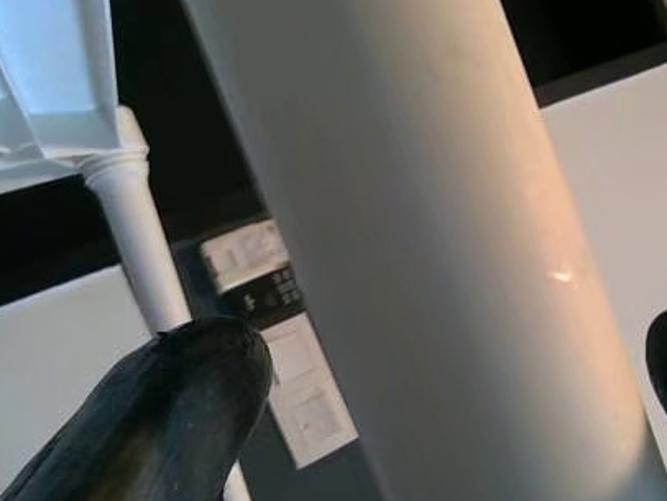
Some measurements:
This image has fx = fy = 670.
depth from camera for the spot at pixel (337, 271)
Report lengths in mm. No need to be exact. Just the number.
81
Let me know whether the spot at pixel (393, 427) is farther from the camera than 190 mm.
No
Depth of the spot at pixel (280, 15) from the viewer (mm)? No need to be exact. Just the number.
78
How far from the camera would you say the spot at pixel (342, 63) is (mm)? No need to be exact. Just the number.
76
